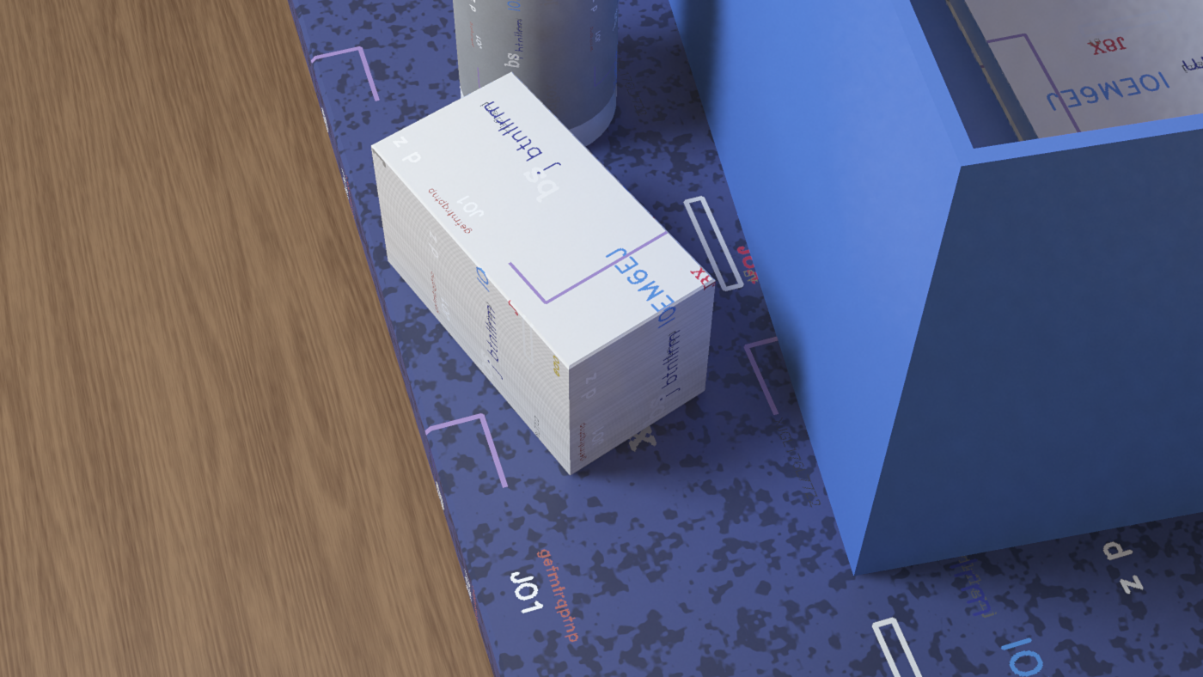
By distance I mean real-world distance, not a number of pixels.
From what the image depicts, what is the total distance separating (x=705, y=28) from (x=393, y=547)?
104.1cm

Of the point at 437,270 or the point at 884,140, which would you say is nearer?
the point at 884,140

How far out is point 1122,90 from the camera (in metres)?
0.738

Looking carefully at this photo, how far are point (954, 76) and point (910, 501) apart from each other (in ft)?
0.803

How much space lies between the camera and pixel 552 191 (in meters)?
0.638

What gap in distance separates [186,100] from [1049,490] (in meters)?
1.569

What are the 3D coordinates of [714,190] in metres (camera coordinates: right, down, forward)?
(0.046, -0.061, 0.730)

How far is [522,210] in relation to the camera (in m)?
0.633

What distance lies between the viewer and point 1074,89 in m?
0.738

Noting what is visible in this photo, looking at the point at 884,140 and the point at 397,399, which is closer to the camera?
the point at 884,140

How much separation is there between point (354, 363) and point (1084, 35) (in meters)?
1.155

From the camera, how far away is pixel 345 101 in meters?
0.757

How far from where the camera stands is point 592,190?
638mm

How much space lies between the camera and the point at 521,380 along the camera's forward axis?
0.642 metres

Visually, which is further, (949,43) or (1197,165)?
(949,43)

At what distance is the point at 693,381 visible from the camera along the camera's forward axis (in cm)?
66.1

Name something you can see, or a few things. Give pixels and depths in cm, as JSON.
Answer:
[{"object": "box", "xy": [545, 270], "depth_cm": 61.7}]

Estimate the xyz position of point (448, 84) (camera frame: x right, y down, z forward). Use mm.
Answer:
(-65, -109, 763)
